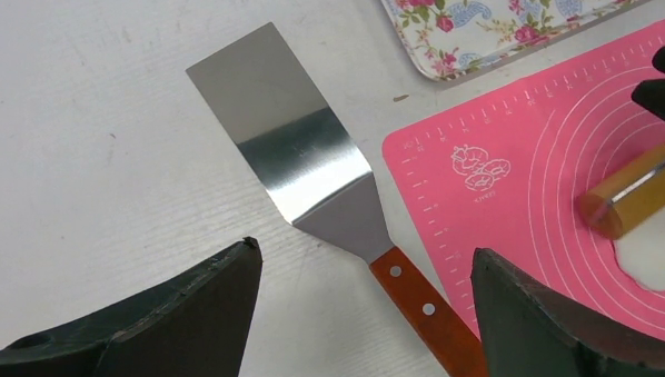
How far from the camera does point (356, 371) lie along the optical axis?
0.326 meters

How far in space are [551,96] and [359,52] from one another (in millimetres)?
153

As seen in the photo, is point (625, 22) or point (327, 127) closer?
point (327, 127)

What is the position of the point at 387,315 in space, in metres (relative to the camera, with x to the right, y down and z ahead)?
(0.039, 0.089, 0.333)

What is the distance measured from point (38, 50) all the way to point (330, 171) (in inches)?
8.39

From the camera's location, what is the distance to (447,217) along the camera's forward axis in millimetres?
345

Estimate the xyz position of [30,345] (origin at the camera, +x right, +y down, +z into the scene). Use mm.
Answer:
(-48, 25, 81)

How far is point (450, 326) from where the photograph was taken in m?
0.262

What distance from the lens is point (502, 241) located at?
1.134 feet

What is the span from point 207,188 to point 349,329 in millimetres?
138

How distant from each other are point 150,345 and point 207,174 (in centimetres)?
26.3

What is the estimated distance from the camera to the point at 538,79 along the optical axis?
1.200 feet

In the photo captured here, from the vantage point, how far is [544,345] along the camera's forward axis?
7.9 cm

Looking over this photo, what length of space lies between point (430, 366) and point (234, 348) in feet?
0.776

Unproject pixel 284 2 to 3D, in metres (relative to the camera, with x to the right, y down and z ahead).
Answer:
(-0.034, -0.136, 0.362)

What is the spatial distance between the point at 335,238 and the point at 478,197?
0.363ft

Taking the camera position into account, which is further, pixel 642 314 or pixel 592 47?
pixel 592 47

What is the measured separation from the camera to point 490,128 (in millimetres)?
357

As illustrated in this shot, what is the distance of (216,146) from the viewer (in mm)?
343

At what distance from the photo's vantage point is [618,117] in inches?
14.38
